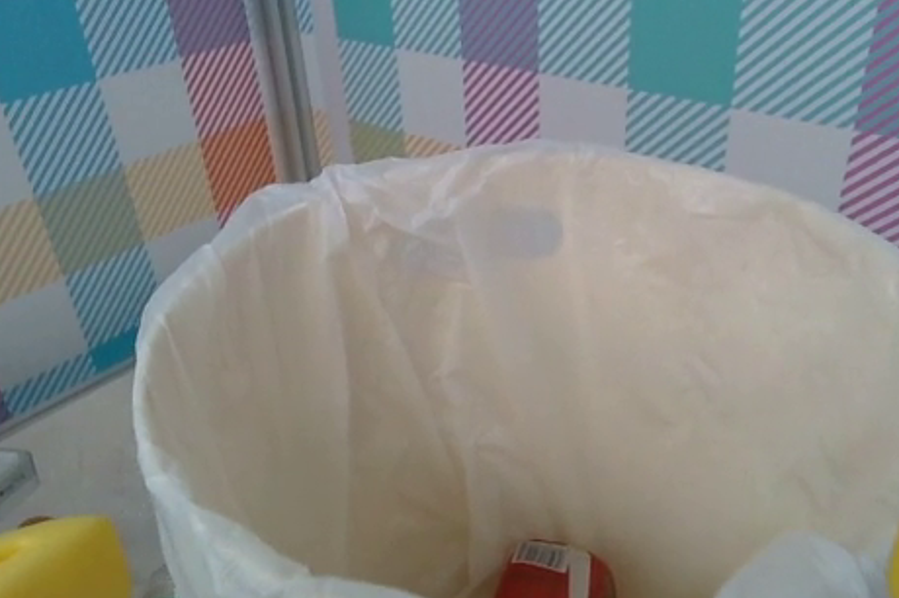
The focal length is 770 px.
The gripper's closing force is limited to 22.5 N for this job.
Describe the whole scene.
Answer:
A large pale round bin lined with a thin whitish plastic bag fills most of the view, with a red item bearing a barcode label inside near the bottom of the picture. Behind it are panels with a colourful checked and striped pattern. Yellow parts show at the lower left and right edges, probably the gripper's fingers.
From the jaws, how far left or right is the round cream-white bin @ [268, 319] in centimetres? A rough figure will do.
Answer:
For the round cream-white bin @ [268, 319]: 10 centimetres left.
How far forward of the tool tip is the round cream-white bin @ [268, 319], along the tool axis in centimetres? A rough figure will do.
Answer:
Around 21 centimetres to go.
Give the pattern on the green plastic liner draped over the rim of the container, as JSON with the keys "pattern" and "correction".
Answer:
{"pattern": "none, it is plain", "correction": "the liner is whitish and translucent, not green"}
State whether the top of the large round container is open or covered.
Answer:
The top of the container is open.
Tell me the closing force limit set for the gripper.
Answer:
22.5 N
